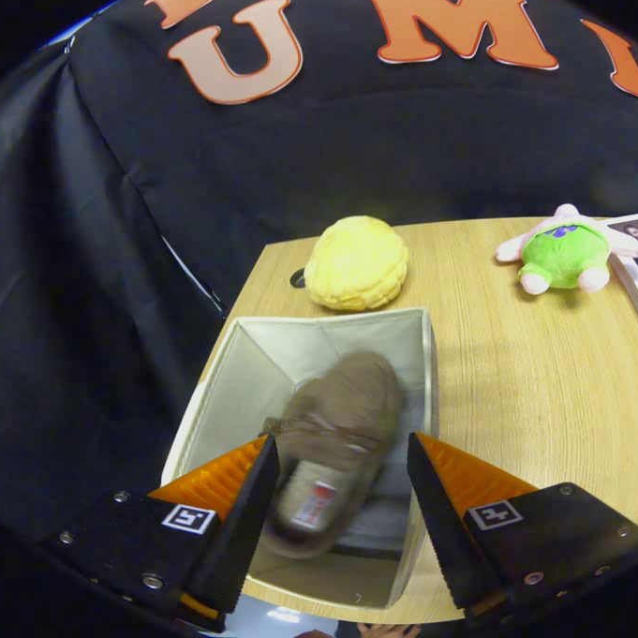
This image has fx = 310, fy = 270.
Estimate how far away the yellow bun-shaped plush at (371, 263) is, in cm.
44.4
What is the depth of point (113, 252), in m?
0.62
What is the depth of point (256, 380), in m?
0.30
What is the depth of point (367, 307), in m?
0.45
